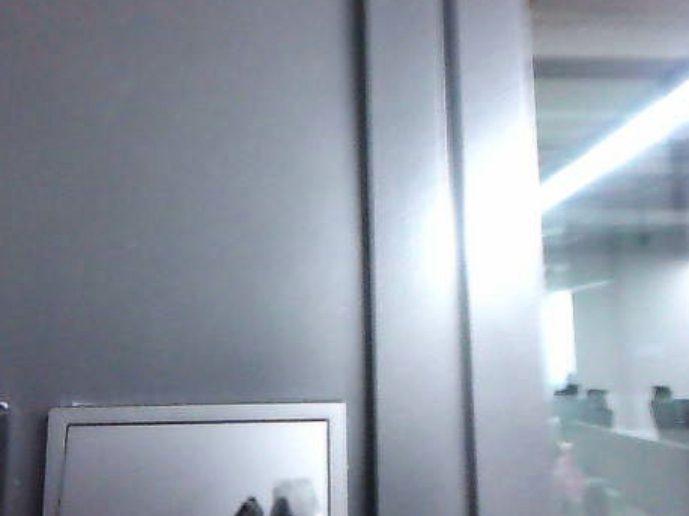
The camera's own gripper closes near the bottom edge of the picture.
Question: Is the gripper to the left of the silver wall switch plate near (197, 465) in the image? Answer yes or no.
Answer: No

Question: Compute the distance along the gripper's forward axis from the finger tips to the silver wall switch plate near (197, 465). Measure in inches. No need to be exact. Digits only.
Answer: 3

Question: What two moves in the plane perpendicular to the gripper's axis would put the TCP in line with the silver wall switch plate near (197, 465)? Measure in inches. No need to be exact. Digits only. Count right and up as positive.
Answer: (-1, -3)

